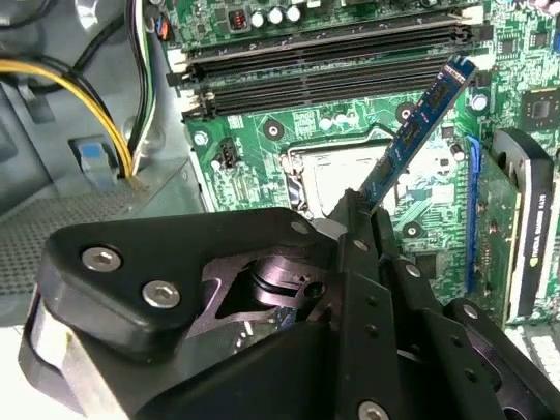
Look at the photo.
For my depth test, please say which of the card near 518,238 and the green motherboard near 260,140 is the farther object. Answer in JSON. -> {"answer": "green motherboard"}
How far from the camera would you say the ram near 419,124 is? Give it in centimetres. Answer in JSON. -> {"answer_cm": 15.2}
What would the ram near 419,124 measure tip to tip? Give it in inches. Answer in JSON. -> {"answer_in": 2.4}
